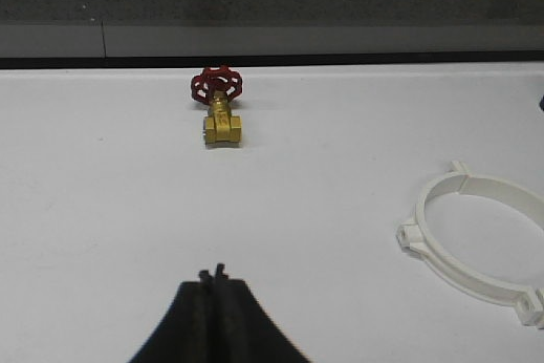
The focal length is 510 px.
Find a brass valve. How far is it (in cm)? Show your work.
Position in the image: (216, 86)
Edges: (216, 68), (216, 145)
Size in pixels = 145 - 68 = 77 px
Physical size ≈ 7.6 cm
Distance = focal length * physical size / size in pixels = 510 * 7.6 / 77 = 50.3 cm
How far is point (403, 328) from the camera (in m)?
0.361
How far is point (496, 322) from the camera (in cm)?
36.7
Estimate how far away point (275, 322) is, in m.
0.361
